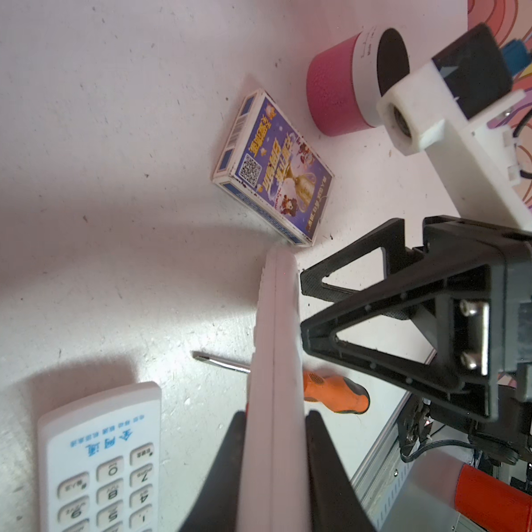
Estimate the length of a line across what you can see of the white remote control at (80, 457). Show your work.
Physical size ≈ 5.0 cm
Endpoints: (39, 457), (157, 457)
Size in the image = 157 - 39 = 118 px
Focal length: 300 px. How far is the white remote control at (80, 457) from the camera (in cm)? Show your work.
Distance = focal length * physical size / size in the image = 300 * 5.0 / 118 = 12.7 cm
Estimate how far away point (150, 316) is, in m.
0.16
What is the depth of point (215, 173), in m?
0.18
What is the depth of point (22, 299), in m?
0.12
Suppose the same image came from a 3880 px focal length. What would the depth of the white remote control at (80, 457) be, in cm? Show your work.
Distance = focal length * physical size / size in the image = 3880 * 5.0 / 118 = 164.4 cm
